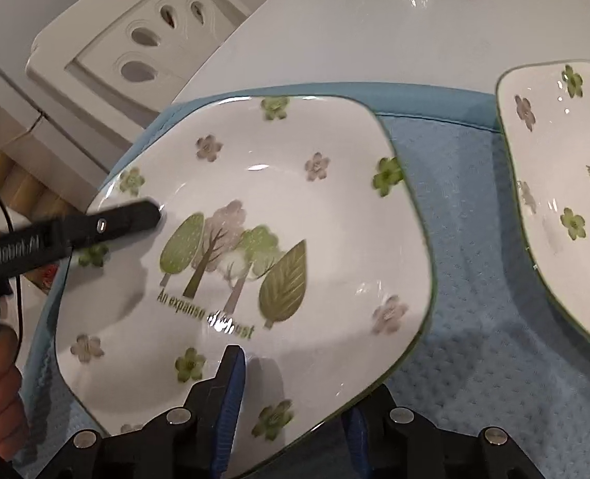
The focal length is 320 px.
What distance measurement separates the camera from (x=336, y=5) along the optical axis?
0.312m

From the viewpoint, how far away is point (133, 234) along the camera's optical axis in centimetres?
16.3

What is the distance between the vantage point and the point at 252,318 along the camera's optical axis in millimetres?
135

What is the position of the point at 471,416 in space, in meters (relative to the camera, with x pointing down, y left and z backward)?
(0.063, -0.066, -0.091)

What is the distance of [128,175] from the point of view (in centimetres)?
17.1

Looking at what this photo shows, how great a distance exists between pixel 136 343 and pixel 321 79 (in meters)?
0.220

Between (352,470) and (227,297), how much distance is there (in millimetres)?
93

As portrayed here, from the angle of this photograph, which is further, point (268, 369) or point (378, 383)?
point (268, 369)

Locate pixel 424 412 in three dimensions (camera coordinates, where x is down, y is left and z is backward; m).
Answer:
(0.062, -0.049, -0.098)

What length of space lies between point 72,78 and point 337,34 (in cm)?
28.9

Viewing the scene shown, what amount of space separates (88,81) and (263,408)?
386mm

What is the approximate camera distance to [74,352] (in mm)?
135

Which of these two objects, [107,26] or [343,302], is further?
[107,26]

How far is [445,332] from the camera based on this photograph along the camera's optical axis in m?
0.109

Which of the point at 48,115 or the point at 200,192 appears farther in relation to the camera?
the point at 48,115

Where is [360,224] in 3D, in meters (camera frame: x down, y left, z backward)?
(-0.006, -0.027, -0.130)

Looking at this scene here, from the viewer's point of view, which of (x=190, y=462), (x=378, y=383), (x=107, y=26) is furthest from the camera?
(x=107, y=26)

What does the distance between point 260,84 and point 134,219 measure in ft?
0.533

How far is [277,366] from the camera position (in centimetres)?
11.8

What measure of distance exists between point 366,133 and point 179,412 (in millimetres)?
126

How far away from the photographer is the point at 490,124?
14.5cm

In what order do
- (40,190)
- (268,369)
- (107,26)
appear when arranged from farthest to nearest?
(40,190)
(107,26)
(268,369)

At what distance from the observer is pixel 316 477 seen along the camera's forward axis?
9.7cm
